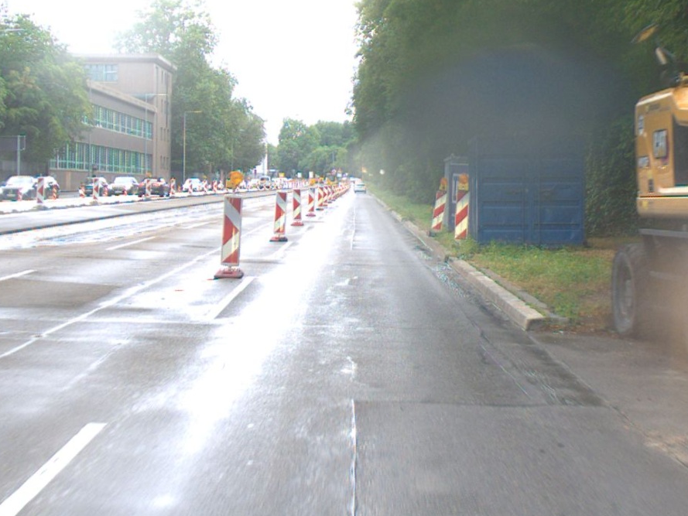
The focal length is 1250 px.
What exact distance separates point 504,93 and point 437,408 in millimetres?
33791

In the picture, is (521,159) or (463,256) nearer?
(463,256)

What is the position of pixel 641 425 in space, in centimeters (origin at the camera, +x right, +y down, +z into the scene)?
(201, 107, 846)

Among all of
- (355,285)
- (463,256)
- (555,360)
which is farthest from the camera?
(463,256)

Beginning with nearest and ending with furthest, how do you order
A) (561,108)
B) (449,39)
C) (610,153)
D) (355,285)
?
(355,285) < (610,153) < (561,108) < (449,39)

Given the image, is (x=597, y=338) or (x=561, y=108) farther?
(x=561, y=108)

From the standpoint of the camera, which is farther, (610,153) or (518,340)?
(610,153)

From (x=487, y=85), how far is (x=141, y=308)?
27854mm

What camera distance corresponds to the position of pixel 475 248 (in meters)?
26.5

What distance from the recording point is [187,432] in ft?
25.8

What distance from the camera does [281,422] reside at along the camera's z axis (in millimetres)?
8222

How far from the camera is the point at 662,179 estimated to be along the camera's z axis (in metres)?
12.2

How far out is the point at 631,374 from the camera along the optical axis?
1058 centimetres

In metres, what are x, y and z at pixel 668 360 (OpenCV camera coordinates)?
(2.97, 0.90, 11.46)

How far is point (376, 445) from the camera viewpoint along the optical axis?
7.56m

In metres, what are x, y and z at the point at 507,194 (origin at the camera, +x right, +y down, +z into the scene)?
(3.53, -1.30, 26.85)

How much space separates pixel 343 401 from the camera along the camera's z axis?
9.06 metres

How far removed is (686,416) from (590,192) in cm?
2370

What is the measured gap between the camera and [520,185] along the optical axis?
1056 inches

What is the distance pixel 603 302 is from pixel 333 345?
14.0ft

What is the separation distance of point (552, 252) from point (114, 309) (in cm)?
1100

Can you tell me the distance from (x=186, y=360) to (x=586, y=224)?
17.3 meters

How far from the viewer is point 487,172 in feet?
88.0
